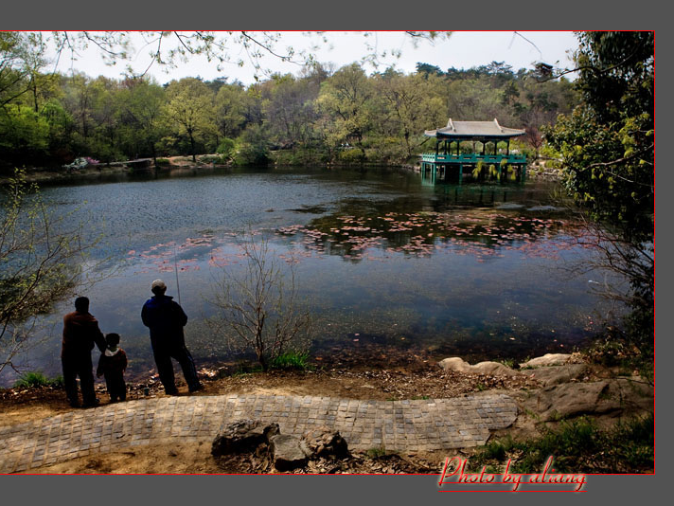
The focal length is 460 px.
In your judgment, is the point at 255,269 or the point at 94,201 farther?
the point at 94,201

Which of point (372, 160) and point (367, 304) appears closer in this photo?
point (367, 304)

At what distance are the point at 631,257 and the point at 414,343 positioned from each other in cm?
355

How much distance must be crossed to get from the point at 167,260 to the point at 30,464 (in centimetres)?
949

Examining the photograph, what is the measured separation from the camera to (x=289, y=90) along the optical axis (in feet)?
179

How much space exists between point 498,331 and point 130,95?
50698 mm

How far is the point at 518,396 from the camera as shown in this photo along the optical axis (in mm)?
5317

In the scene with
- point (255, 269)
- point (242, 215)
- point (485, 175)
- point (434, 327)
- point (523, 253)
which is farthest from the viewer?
point (485, 175)

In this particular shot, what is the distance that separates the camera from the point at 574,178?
24.3ft

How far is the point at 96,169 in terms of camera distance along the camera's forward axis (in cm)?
4011

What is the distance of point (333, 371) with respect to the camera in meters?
6.84

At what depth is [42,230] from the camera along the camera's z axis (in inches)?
568

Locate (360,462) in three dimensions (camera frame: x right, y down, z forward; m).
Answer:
(0.20, 1.83, 4.02)

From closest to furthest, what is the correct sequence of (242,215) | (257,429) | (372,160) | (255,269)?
1. (257,429)
2. (255,269)
3. (242,215)
4. (372,160)

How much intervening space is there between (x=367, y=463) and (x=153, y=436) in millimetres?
2041

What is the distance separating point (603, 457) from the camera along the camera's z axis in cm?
388

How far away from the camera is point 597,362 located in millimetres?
6422

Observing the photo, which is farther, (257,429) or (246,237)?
(246,237)

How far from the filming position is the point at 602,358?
648 cm

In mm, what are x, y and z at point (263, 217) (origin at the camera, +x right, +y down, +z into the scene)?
(-3186, -1540, 19911)

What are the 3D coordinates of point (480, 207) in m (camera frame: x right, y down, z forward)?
(6.89, -2.16, 22.41)

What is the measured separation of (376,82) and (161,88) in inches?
1000

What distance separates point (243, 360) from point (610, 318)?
6889mm
